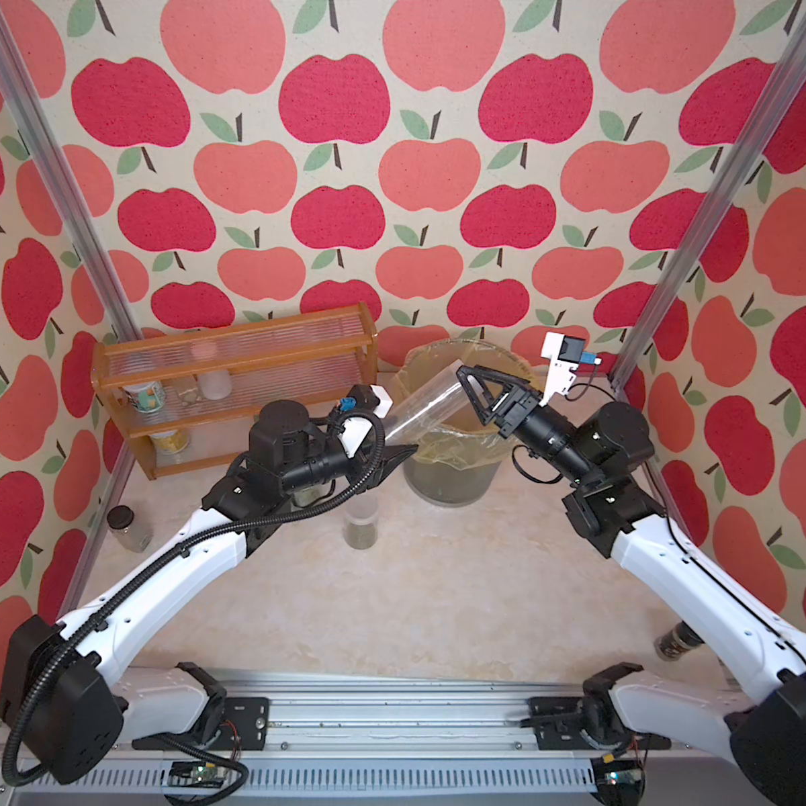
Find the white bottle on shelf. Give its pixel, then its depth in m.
(216, 385), 0.969 m
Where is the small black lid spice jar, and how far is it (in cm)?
(137, 537), 91.0 cm
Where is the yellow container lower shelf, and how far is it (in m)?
(169, 442), 1.038 m
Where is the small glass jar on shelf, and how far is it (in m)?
(191, 400), 0.965 m
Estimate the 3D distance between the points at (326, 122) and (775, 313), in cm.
81.0
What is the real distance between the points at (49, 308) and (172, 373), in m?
0.266
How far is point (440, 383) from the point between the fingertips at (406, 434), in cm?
9.1
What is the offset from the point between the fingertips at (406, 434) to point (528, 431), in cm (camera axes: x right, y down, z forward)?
14.4, -0.6, -8.1
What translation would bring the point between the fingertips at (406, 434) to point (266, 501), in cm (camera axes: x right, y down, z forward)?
-17.1, 7.2, -13.6
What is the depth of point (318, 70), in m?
0.791
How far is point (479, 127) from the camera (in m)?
0.859
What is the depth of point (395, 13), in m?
0.744
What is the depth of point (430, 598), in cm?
88.6
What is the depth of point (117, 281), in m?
1.061
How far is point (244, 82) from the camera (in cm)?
79.9
